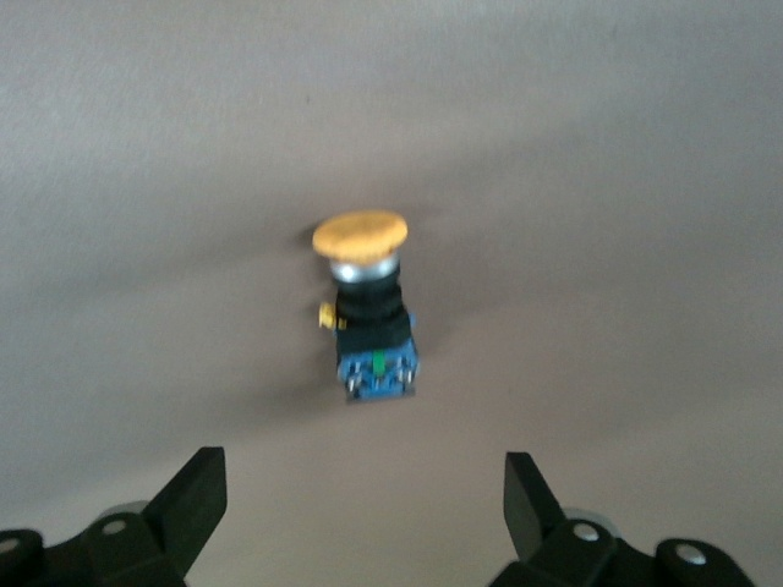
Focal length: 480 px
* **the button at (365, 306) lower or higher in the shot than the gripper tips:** Higher
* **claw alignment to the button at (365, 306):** Left 2 mm, up 56 mm
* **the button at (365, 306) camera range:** 198 mm
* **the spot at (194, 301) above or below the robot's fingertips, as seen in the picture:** Above
